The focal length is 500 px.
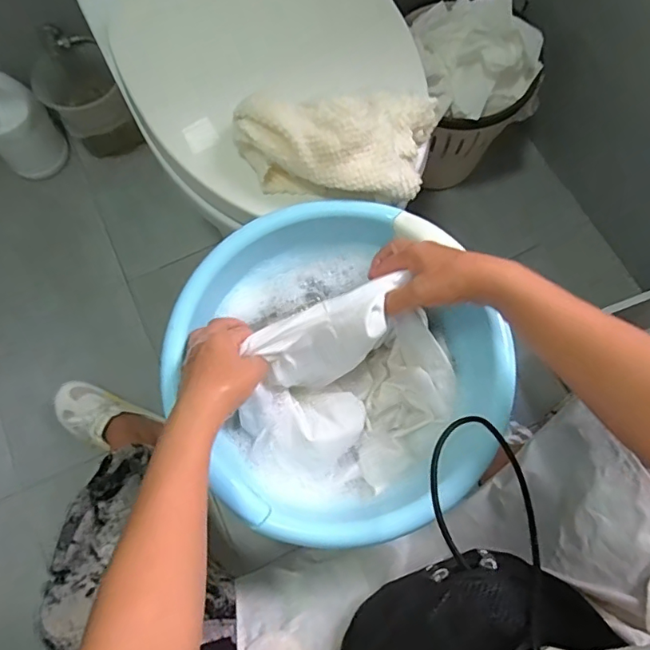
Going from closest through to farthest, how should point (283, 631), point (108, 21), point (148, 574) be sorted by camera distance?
1. point (148, 574)
2. point (283, 631)
3. point (108, 21)

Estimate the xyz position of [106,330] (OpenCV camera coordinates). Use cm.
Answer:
(-43.8, 1.0, 100.5)

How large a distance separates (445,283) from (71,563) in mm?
480

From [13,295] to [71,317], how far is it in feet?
0.418

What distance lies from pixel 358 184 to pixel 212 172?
182 mm

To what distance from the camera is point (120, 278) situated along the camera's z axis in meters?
1.022

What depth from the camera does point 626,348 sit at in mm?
353

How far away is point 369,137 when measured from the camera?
52.3cm

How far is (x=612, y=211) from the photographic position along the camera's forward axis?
994 mm

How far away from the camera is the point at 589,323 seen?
1.224ft

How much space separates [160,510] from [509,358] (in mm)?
350

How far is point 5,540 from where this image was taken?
0.920 metres

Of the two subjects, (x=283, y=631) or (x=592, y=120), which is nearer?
(x=283, y=631)

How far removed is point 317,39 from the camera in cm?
66.8

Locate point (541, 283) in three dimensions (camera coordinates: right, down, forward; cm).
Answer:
(17.3, -3.3, 40.2)

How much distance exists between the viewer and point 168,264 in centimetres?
103.0

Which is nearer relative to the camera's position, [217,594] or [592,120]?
[217,594]

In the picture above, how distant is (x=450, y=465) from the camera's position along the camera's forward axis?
47.6 centimetres

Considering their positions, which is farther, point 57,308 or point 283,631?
point 57,308

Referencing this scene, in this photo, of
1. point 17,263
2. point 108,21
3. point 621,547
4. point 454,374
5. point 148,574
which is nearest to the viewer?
point 148,574

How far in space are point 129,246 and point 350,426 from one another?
718 mm

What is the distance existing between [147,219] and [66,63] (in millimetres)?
315

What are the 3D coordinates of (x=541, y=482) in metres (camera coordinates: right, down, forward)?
(0.239, 0.175, 0.555)
